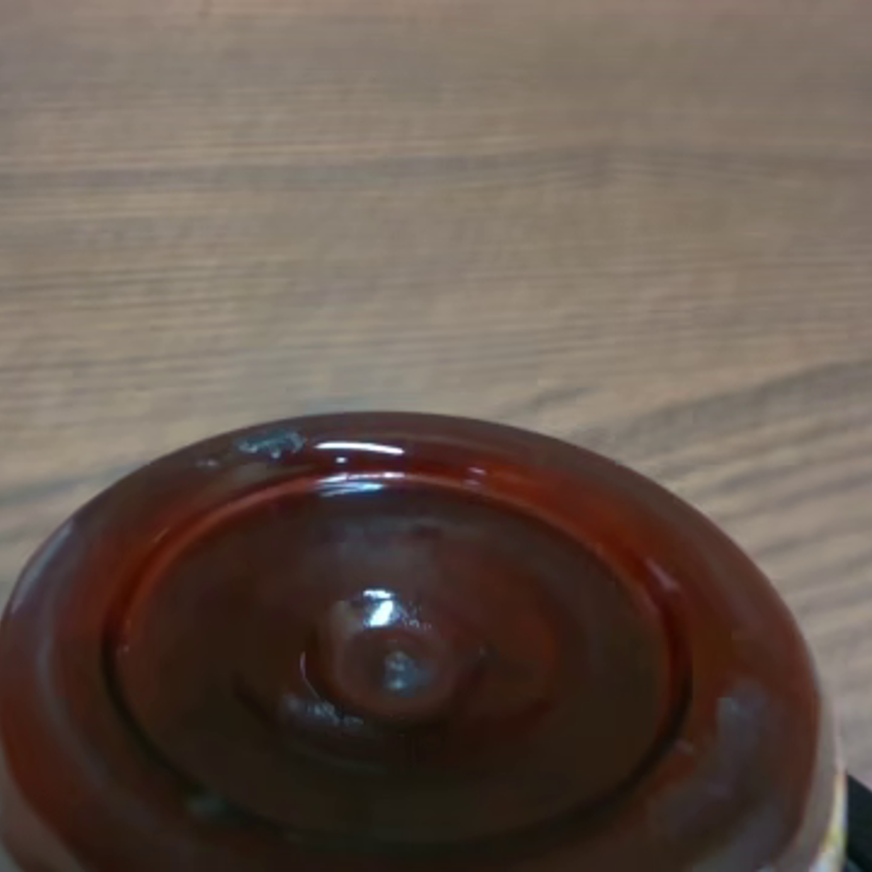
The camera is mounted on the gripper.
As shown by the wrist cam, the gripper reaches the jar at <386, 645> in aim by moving up.
